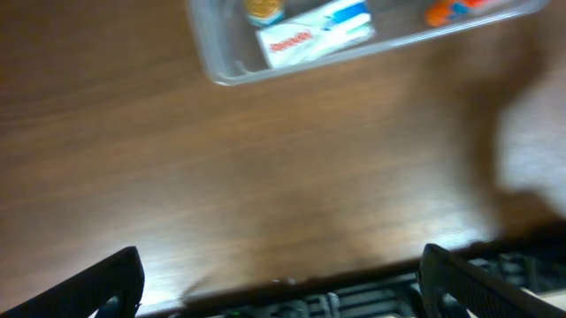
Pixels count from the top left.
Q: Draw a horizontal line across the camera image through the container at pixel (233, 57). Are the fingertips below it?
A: Yes
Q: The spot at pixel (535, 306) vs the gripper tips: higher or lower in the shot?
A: Lower
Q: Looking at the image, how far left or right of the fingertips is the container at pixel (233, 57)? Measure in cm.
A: Left: 6.6 cm
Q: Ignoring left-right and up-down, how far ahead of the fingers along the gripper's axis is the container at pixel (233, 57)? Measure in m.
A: 0.317 m
